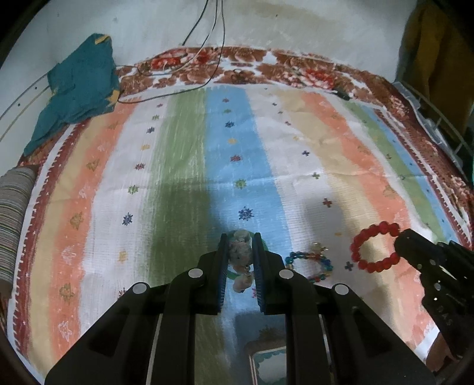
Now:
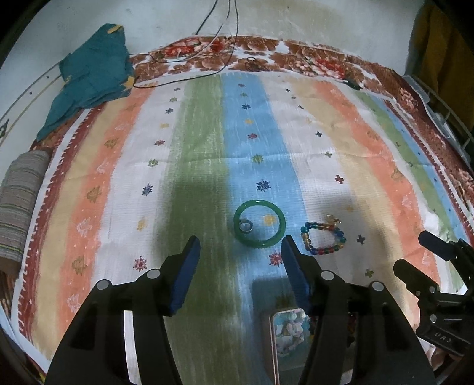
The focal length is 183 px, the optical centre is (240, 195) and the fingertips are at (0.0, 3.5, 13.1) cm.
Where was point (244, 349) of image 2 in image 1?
[231, 381]
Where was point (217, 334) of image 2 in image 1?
[203, 367]
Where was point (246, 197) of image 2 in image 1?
[228, 227]
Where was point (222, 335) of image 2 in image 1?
[208, 368]
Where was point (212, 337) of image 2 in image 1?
[199, 369]
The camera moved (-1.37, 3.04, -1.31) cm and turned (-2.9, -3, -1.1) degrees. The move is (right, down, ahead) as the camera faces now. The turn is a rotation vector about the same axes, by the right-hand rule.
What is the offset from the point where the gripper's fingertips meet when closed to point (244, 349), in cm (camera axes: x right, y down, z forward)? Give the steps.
Match in image 1: (231, 381)
Lens distortion: too large to triangulate
Depth ≈ 15.8 cm
Right of the camera ≈ 0.5 cm
Down from the camera ≈ 18.2 cm
From the fingertips = (right, down, depth) - fingertips = (0.5, 18.2, 15.8) - (0.0, 3.5, 13.1) = (0.5, 14.7, 2.7) cm
Between the fingers? no
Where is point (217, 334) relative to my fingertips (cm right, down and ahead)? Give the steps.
Match in image 1: (203, 367)
Lens distortion: too large to triangulate
Depth ≈ 16.8 cm
Right of the camera ≈ -2.7 cm
Down from the camera ≈ 16.3 cm
From the fingertips = (right, down, depth) - fingertips = (-2.7, 16.3, 16.8) - (0.0, 3.5, 13.1) = (-2.7, 12.8, 3.7) cm
Between the fingers? no
